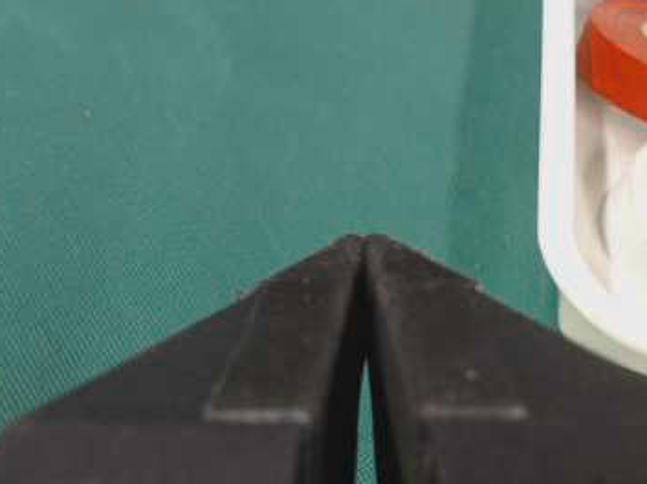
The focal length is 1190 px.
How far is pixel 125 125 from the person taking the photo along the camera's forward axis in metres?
0.344

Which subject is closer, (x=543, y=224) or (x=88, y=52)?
(x=543, y=224)

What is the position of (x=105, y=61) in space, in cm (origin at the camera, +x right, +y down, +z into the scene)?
(-6.6, -5.4, 36.0)

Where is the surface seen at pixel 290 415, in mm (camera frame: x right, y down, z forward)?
(-2, 10, 68)

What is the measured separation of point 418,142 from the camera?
1.204ft

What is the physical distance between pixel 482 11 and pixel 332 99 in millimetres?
81

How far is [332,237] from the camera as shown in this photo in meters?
0.334

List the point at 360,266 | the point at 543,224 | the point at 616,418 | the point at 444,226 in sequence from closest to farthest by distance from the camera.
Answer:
1. the point at 616,418
2. the point at 360,266
3. the point at 543,224
4. the point at 444,226

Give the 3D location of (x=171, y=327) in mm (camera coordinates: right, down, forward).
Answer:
(-38, 21, 302)

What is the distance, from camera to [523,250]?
0.345m

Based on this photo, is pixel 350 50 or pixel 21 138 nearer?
pixel 21 138

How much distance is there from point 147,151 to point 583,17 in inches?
6.60

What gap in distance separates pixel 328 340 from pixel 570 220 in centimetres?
22.0

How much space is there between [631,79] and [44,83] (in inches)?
7.13

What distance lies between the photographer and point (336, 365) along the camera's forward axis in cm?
8.5

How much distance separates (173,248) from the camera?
1.043ft

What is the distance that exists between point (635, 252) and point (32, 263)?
0.538ft

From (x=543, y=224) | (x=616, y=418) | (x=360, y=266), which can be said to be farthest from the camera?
(x=543, y=224)

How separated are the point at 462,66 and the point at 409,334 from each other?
32.1 centimetres

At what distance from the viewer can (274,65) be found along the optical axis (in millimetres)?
377

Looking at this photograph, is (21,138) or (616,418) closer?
(616,418)

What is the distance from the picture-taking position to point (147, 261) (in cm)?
31.3

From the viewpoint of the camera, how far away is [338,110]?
369 mm
